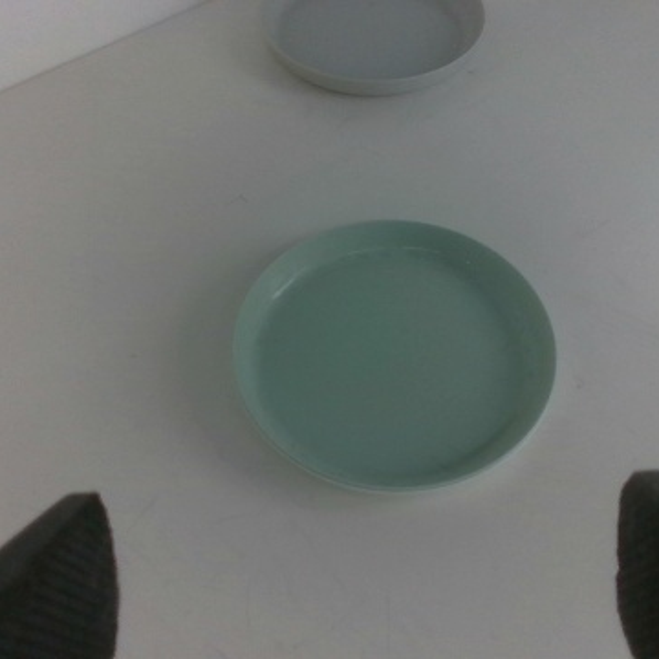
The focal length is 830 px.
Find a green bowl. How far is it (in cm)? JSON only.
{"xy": [394, 339], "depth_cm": 49.0}
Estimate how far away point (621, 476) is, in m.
0.451
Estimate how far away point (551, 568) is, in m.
0.419
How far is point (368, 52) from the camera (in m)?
0.708
